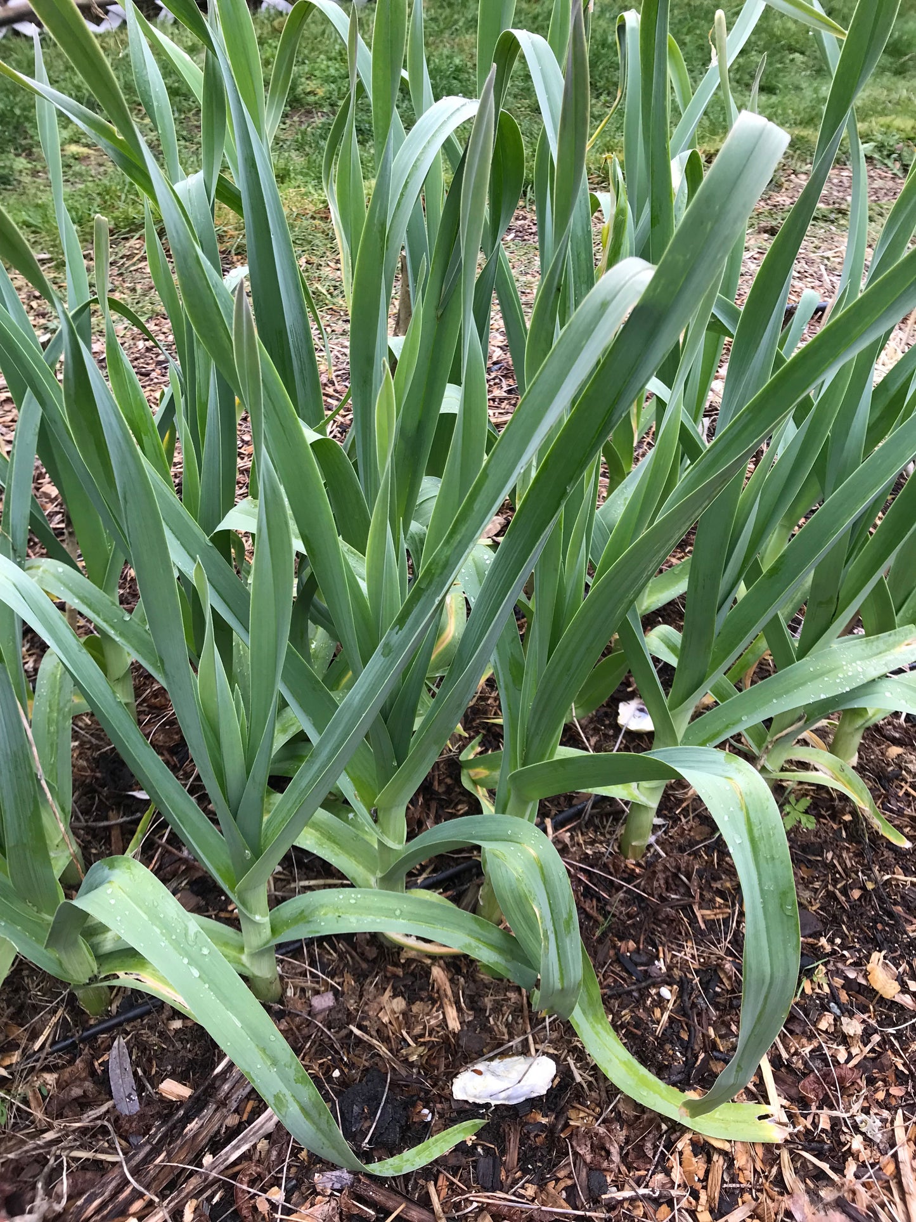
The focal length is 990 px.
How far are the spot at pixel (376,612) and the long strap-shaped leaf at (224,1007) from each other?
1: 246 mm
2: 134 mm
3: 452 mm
1
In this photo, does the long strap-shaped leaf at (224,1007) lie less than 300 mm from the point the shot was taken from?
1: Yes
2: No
2
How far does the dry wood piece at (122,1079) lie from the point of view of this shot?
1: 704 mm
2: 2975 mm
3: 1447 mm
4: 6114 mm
1
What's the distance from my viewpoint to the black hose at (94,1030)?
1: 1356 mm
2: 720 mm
2
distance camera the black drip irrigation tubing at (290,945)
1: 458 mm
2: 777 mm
2
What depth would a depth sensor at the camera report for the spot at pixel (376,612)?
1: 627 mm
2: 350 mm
1
